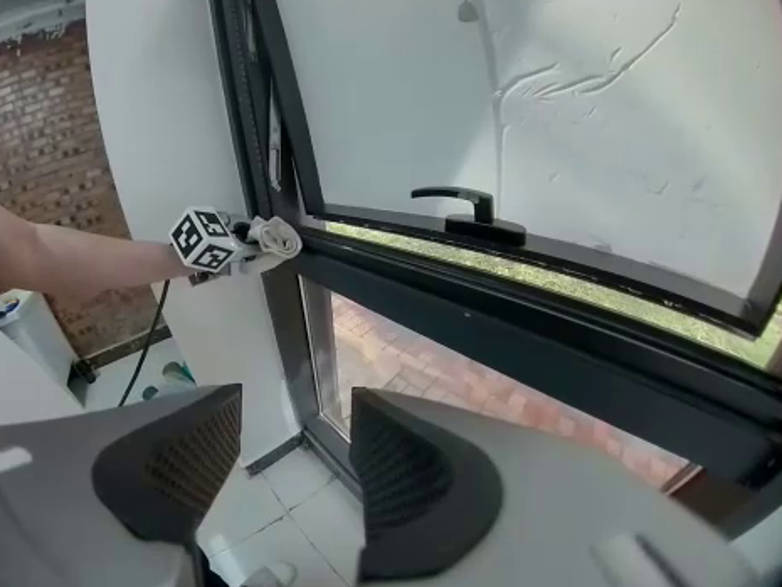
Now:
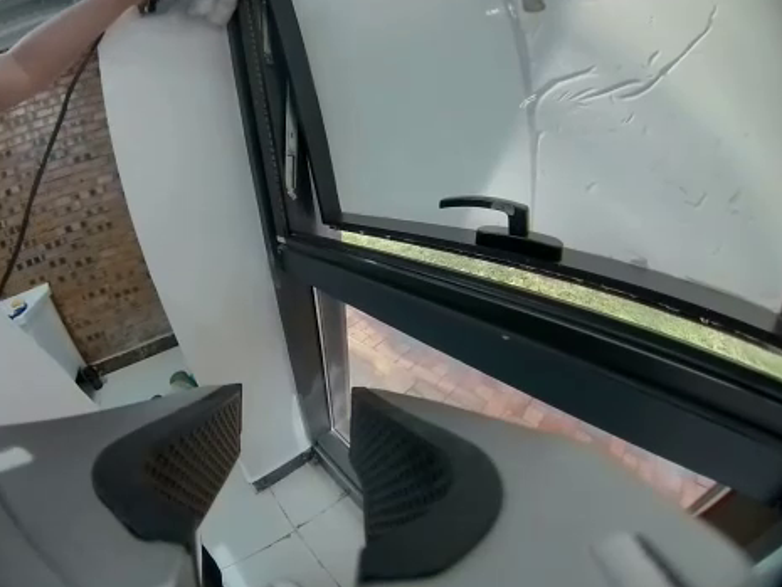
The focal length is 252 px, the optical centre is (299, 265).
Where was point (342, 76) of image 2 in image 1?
[323, 74]
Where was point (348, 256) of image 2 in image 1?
[332, 245]
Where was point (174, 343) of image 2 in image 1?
[166, 335]
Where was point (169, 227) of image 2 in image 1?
[159, 220]
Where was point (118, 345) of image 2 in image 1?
[110, 339]
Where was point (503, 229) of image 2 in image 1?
[470, 217]
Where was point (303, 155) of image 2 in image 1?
[286, 149]
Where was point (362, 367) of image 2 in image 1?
[350, 354]
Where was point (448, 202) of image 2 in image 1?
[418, 192]
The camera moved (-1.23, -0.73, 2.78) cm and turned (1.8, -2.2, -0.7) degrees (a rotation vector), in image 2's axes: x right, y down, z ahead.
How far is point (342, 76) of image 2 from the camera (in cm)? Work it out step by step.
Same point in image 1: (323, 74)
Lens distortion: too large to triangulate
Depth by eye ≈ 38.4 cm
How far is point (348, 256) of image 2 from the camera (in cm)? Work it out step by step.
Same point in image 1: (332, 245)
Lens distortion: small
Corrected for the turn = (332, 245) rotated by (-1.8, 2.2, 0.7) degrees = (342, 253)
Disparity in x = 342 - 348 = -6 px, too small to triangulate
Depth by eye ≈ 36.8 cm
